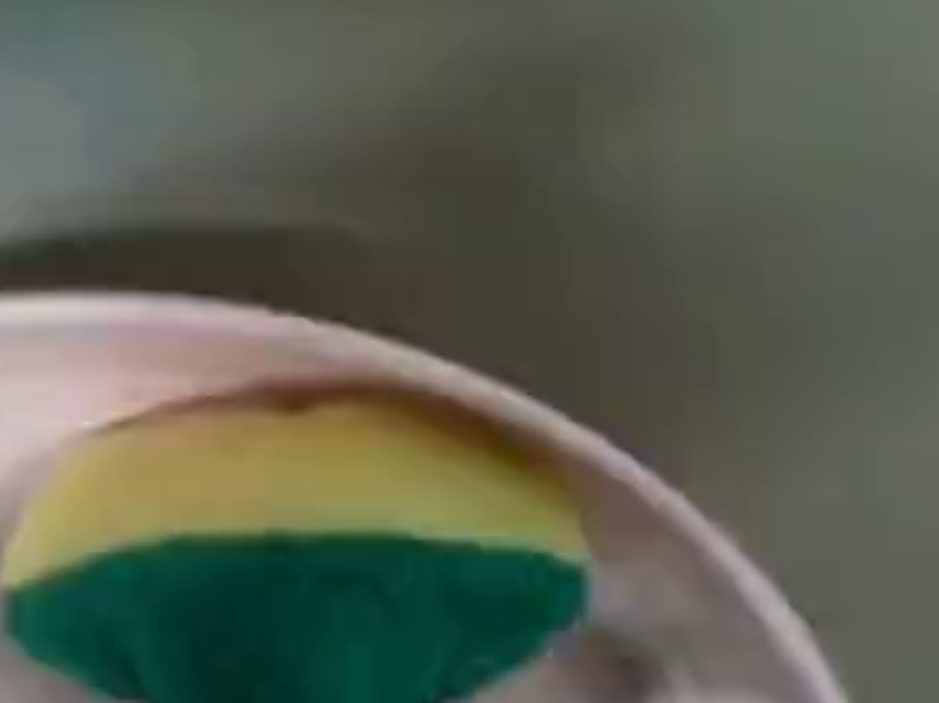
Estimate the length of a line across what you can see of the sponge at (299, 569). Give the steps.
Actual size ≈ 5.3 cm
Opposite edges: (97, 432), (476, 690)
Size in pixels = sqrt((476 - 97)^2 + (690 - 432)^2) = 458 px
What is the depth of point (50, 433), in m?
0.153
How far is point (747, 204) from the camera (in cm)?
15.2
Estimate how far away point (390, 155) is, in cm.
14.8
